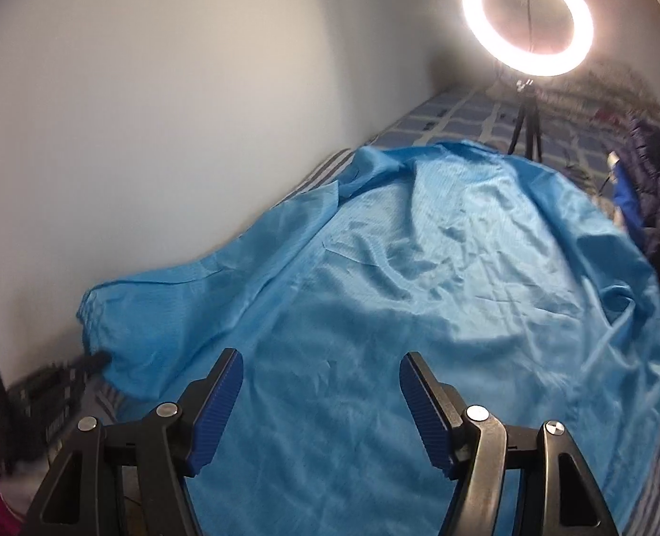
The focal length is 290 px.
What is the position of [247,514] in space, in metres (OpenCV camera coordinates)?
(-0.063, 0.200, 0.166)

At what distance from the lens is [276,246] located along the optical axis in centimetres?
38.9

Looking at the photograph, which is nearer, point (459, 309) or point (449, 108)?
point (459, 309)

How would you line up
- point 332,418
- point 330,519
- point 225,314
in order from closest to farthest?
point 330,519, point 332,418, point 225,314

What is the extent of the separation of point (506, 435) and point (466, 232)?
30.7 cm

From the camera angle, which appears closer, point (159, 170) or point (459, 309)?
point (459, 309)

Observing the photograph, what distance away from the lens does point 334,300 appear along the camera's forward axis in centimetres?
29.5

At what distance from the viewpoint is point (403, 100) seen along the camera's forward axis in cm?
86.8

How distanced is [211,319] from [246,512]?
22.3cm

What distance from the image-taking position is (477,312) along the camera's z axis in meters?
0.249

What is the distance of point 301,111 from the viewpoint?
0.576 meters

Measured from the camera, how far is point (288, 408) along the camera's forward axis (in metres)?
0.230

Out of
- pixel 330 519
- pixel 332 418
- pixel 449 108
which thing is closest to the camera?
pixel 330 519

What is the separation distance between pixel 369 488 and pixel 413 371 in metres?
0.152

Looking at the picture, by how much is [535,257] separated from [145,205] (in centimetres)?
55.5

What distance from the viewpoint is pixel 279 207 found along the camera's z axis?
0.460m

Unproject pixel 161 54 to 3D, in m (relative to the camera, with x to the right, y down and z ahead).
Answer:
(-0.262, -0.345, 0.311)

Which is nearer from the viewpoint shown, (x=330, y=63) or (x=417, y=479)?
(x=417, y=479)

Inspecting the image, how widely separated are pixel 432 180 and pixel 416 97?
0.746m

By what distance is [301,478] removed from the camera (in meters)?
0.185

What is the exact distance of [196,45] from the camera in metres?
0.348

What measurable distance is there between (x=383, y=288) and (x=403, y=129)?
0.585 m

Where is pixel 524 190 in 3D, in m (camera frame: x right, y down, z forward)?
(0.311, -0.124, 0.377)
